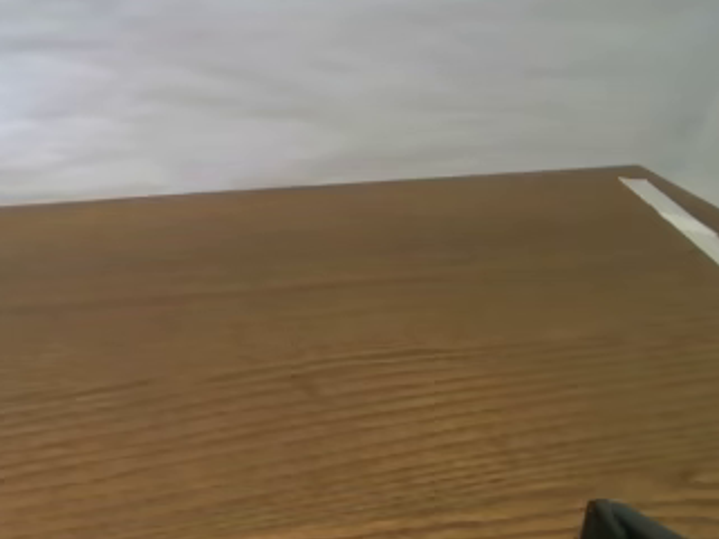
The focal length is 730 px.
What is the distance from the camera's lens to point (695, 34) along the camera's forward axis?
0.740 meters

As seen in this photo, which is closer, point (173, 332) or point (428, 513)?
point (428, 513)

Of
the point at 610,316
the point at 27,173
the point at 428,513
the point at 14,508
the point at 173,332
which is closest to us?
the point at 14,508

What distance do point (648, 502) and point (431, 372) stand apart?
0.128 m

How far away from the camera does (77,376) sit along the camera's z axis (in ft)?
1.275

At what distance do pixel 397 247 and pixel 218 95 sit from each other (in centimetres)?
19.1

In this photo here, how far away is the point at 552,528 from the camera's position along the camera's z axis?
341mm

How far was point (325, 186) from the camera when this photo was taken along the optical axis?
0.671 meters

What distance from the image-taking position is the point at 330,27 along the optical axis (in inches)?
23.80

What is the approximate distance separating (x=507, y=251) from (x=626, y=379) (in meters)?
0.161

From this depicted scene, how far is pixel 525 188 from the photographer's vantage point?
0.711 metres

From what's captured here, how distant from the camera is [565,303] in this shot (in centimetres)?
53.2

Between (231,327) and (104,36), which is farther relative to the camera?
(104,36)

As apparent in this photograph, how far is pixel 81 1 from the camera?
1.717 ft

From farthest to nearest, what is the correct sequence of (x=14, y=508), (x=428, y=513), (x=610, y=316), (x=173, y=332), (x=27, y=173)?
(x=27, y=173) > (x=610, y=316) > (x=173, y=332) > (x=428, y=513) > (x=14, y=508)

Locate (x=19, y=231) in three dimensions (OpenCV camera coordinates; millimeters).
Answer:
(-262, -31, 531)

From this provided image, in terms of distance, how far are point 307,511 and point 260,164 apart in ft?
1.240

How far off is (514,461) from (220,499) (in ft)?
0.489

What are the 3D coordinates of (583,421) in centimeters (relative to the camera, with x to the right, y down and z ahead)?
(11.7, 8.2, 41.5)

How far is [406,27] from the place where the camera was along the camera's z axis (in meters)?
0.630

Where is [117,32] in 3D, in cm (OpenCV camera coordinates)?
(-18.4, -18.1, 54.3)

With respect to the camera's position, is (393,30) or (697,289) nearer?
(697,289)

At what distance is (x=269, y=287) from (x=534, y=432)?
0.197 m
